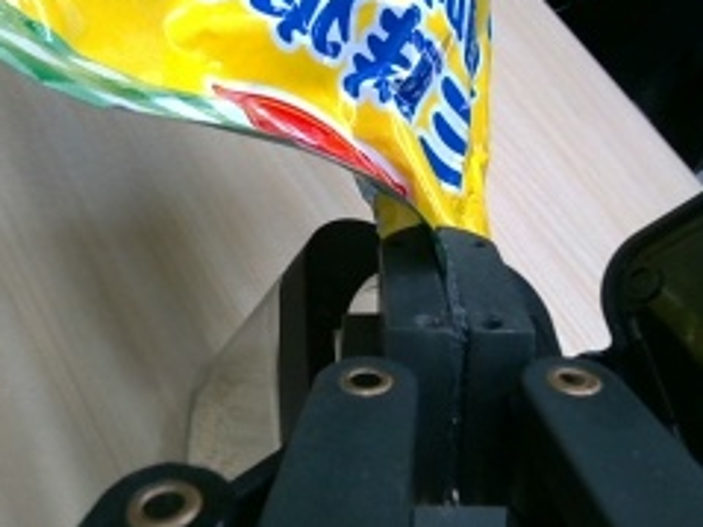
* **the spot at pixel (151, 163) distance to camera (mm):** 238
* **the spot at pixel (216, 328) distance from lens (mm):** 214
* **the spot at pixel (4, 454) depth value (mm):** 165
* **camera range to the spot at pixel (666, 348) (mm):** 156
* **depth to the spot at pixel (622, 198) (mm):** 428
* **the spot at pixel (163, 351) depth (mm):** 201
